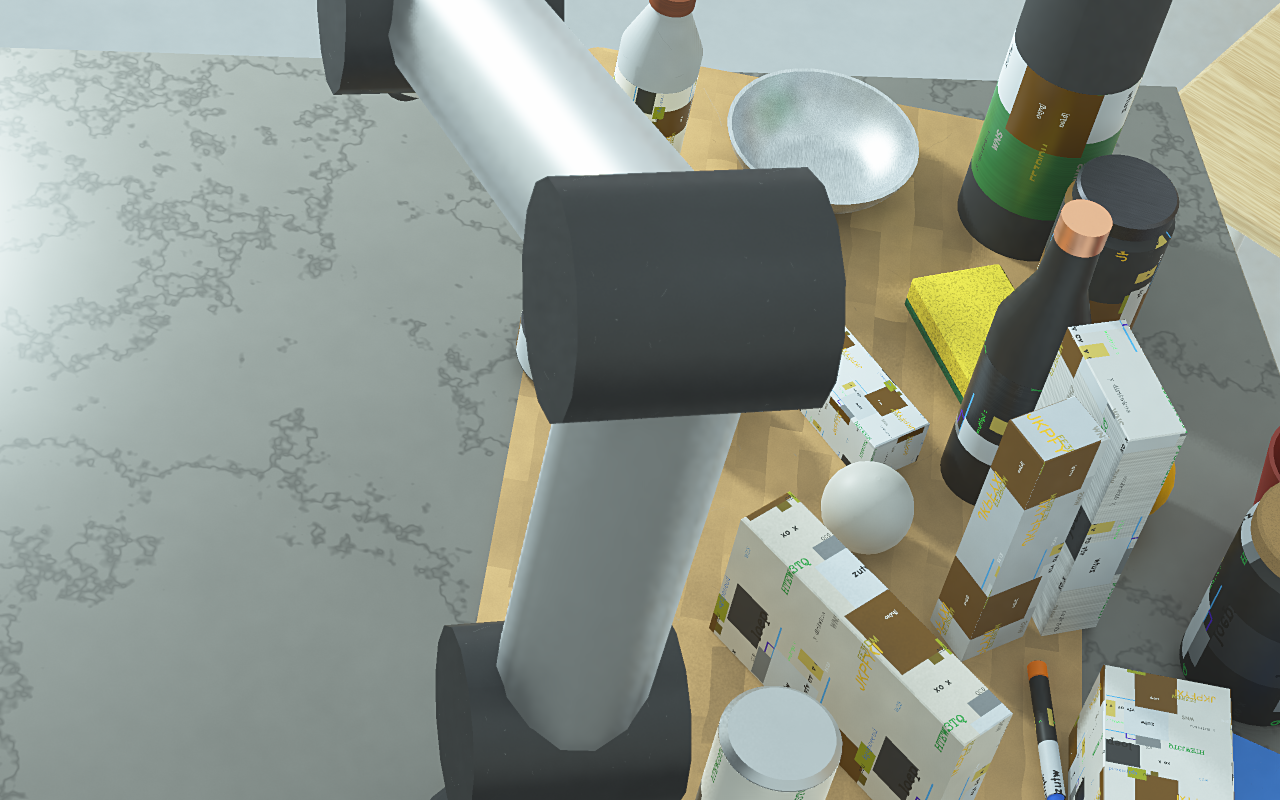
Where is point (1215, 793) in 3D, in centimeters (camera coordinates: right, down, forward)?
(31.7, 21.7, 150.3)

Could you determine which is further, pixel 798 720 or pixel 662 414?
pixel 798 720

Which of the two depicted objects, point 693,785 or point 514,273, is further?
point 514,273

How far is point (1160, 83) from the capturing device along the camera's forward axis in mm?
3384

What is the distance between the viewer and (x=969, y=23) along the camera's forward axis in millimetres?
3402

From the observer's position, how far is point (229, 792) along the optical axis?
4.901ft

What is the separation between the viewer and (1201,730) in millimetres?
1530

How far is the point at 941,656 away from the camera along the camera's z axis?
4.907ft

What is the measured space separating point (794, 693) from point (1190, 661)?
1.029ft

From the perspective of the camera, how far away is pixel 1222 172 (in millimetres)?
2590

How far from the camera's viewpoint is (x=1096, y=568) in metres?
1.609

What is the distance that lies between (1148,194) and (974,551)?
29.9cm

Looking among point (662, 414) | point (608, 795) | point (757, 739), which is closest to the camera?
point (662, 414)

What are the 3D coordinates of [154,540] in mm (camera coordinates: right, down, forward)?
(-285, 82, 1598)

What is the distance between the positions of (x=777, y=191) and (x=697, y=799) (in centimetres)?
50.2

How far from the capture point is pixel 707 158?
6.176 ft

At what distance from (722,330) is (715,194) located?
5.5 cm

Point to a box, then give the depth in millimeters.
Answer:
[856, 658], 1505 millimeters
